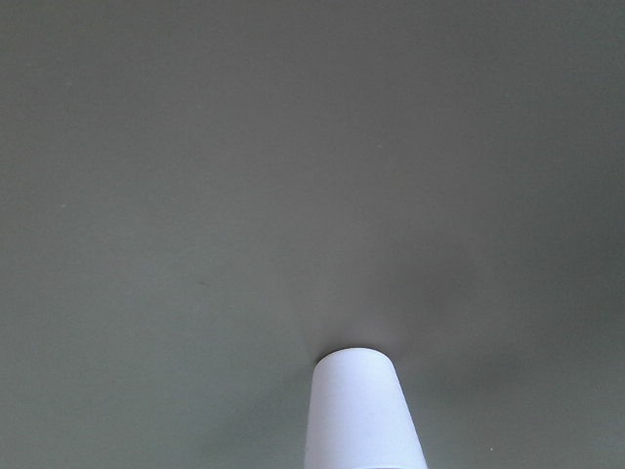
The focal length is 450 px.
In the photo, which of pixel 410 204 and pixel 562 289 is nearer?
pixel 410 204

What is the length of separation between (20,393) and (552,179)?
1.281ft

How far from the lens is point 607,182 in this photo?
0.752 feet

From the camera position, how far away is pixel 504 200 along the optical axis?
0.235m

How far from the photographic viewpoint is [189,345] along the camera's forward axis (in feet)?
1.014

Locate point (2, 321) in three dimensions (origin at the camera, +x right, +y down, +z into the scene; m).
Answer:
(-0.195, 0.054, 0.284)

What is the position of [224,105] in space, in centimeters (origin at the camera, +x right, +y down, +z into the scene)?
(-3.8, -5.6, 19.2)

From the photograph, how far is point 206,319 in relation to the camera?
290 mm

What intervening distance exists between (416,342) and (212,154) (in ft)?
0.646

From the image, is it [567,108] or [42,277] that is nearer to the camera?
[567,108]

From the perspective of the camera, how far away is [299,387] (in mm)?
352

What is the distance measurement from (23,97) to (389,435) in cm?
24.6

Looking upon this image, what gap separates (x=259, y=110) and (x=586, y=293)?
238 millimetres

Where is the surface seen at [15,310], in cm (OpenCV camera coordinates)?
(-18.2, 4.5, 27.7)

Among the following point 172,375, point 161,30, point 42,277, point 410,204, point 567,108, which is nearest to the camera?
point 161,30

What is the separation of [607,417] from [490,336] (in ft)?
0.657

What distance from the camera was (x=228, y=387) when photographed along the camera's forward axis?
348mm

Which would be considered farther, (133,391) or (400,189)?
(133,391)

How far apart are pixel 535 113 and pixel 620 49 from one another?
0.039 meters

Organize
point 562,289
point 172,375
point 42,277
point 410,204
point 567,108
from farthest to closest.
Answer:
1. point 172,375
2. point 562,289
3. point 42,277
4. point 410,204
5. point 567,108

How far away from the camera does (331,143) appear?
207 mm

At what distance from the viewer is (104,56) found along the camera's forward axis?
17.7cm

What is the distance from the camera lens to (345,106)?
7.68 inches
